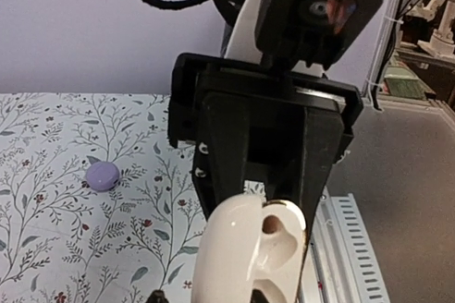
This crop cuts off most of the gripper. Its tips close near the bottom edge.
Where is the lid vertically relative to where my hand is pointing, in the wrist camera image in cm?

1.8 cm up

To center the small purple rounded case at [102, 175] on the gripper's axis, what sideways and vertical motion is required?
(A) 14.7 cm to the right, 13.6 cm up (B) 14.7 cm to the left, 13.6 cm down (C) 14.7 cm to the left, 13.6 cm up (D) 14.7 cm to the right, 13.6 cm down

B

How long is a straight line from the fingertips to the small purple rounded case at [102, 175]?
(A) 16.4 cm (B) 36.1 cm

B

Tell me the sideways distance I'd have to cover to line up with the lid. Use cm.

0.7 cm to the right

